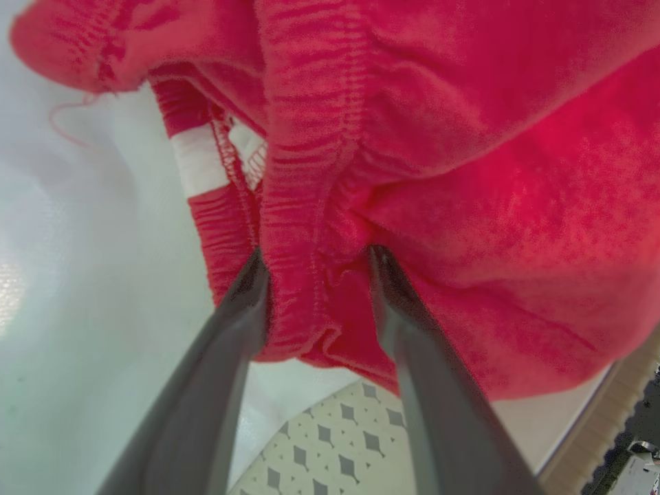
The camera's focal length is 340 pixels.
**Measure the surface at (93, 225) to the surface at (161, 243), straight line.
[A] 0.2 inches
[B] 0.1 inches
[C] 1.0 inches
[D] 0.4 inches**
C

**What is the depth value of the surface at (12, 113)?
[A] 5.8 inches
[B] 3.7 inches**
B

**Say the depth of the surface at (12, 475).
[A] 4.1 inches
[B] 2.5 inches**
A

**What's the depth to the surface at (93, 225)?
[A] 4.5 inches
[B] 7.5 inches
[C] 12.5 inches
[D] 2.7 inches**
A

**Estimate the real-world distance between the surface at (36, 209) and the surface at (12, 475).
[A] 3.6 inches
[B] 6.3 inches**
A

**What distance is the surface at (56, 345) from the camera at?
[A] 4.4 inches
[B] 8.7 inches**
A

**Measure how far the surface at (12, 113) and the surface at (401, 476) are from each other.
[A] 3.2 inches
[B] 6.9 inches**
B

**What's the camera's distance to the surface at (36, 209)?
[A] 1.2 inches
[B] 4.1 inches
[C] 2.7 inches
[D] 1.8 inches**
B

